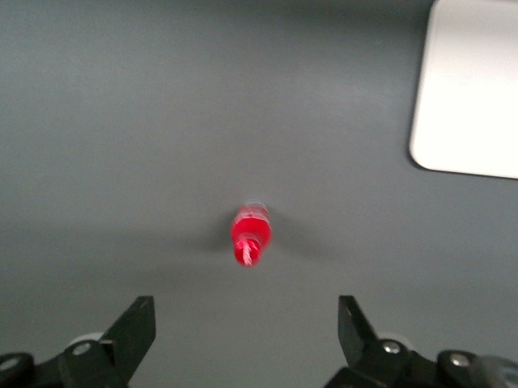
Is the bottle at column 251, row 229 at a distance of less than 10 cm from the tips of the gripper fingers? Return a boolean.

False

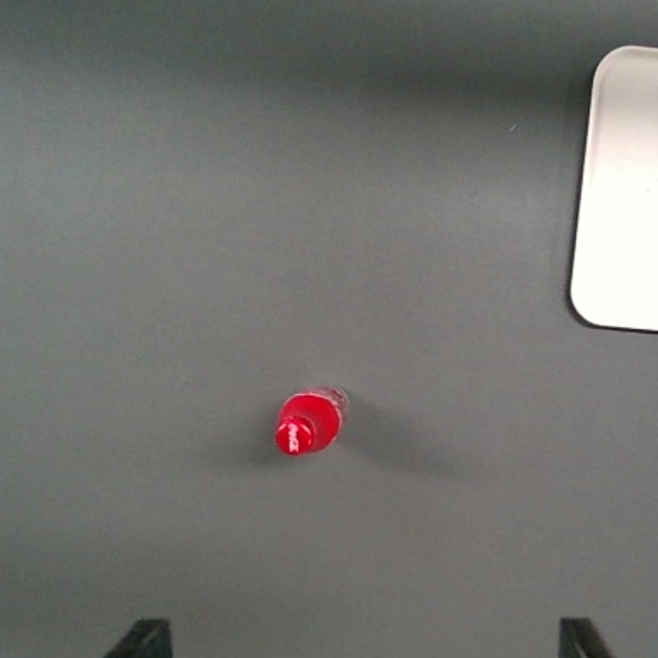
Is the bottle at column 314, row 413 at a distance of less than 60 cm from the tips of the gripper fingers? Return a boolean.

True

